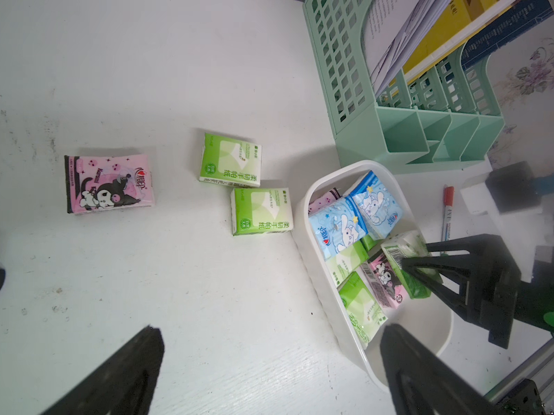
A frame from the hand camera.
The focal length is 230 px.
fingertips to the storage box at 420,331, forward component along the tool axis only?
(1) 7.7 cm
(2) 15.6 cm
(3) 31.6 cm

(2)

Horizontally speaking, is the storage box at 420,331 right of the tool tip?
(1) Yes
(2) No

(1)

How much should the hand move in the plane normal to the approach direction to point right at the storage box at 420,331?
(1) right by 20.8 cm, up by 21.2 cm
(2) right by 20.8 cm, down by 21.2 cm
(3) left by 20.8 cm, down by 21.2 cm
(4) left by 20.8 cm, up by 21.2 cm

(2)

